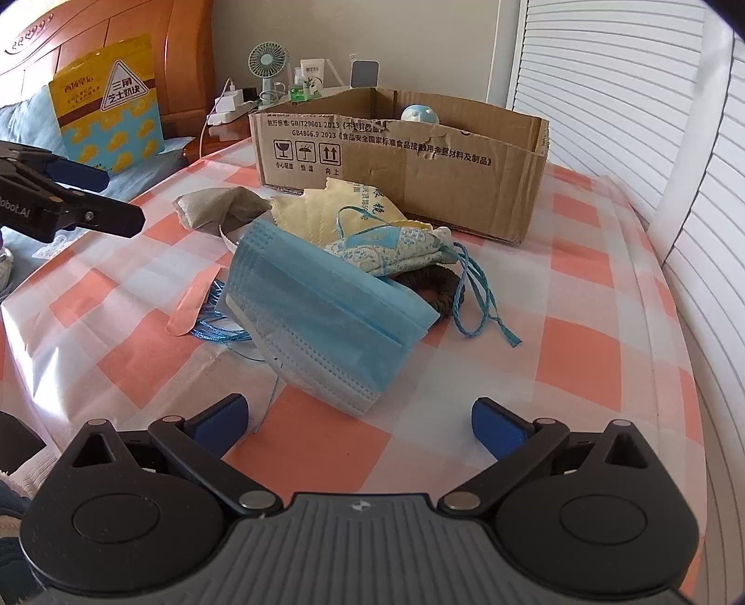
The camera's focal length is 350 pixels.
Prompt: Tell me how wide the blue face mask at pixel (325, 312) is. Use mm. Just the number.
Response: 80

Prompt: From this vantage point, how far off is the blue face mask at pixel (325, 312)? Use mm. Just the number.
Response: 135

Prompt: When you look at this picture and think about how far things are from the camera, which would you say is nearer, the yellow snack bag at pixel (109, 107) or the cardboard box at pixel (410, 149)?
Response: cardboard box

